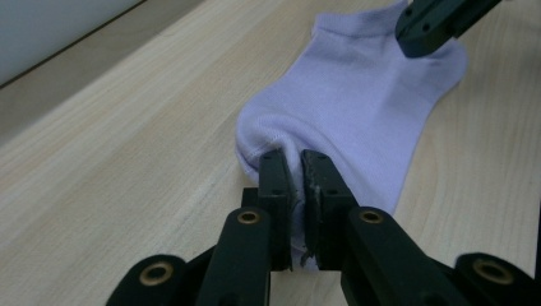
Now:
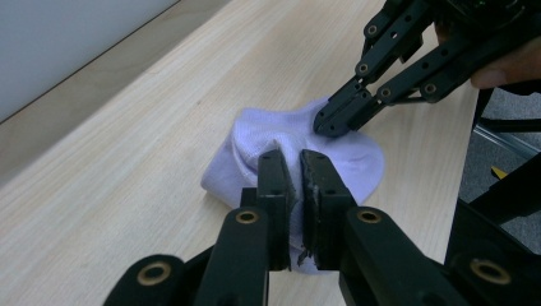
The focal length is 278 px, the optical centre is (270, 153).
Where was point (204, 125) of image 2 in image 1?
[222, 84]
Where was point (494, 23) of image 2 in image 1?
out of view
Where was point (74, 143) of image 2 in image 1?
[81, 103]
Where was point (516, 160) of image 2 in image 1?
out of view
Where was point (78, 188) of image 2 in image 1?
[81, 147]
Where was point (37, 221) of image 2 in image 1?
[34, 181]
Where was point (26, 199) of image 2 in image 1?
[25, 158]
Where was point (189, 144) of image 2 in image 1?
[205, 103]
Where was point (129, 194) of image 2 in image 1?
[136, 154]
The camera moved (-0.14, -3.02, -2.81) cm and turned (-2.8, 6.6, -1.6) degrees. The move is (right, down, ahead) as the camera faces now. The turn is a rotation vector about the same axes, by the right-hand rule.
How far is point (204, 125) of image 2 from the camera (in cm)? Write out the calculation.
In image 1: (222, 84)
Lens distortion: small
Corrected for the turn = (222, 84) rotated by (2.8, -6.6, 1.6) degrees = (190, 65)
Shift in y = 65 - 125 = -60 px
Pixels from centre = 65 - 153 = -88 px
Depth = (focal length × move down - pixels from centre × move ahead) / shift = (278 × (-3.02) - (-88) × (-2.81)) / (-60) = (-839.56 - 247.28) / (-60) = -1086.84 / (-60) = 18.1 cm
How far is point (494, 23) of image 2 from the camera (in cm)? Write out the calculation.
In image 1: out of view, so can't triangulate
Depth by eye ≈ 12.4 cm
